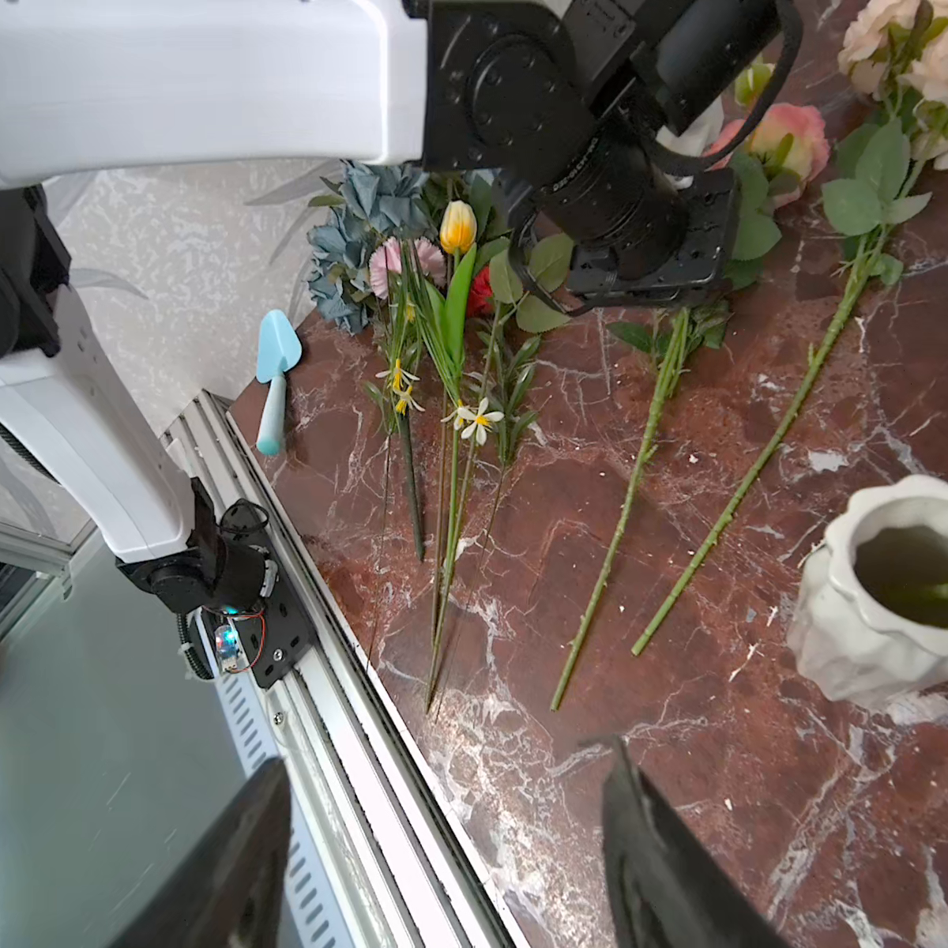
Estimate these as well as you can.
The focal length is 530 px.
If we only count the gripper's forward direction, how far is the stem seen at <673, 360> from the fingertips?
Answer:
Approx. 343 millimetres
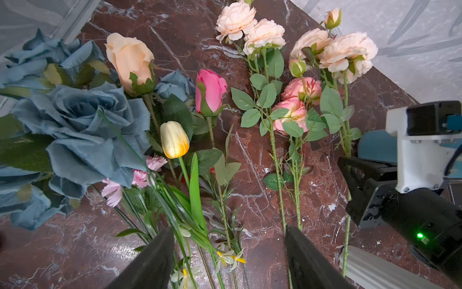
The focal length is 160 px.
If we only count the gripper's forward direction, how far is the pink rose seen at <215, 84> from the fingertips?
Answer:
Approx. 163 millimetres
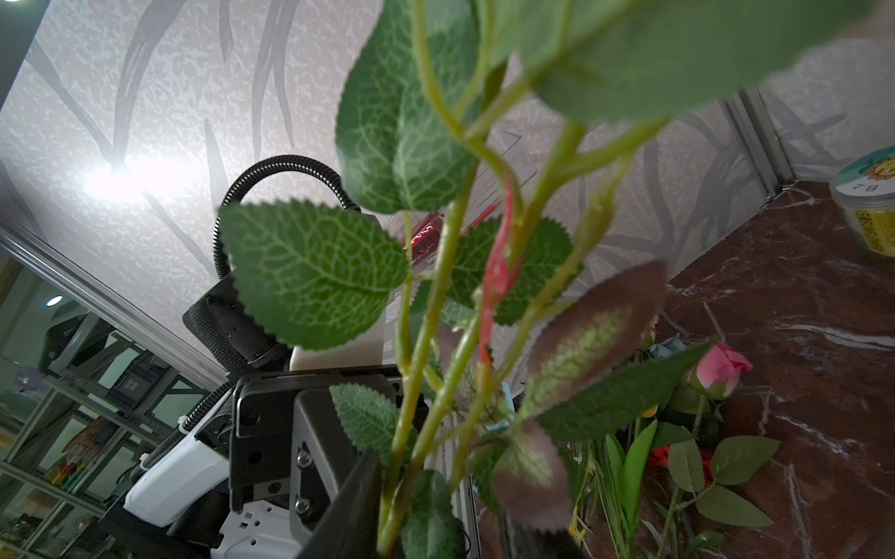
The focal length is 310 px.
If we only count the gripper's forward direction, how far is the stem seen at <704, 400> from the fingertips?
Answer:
Approx. 194 millimetres
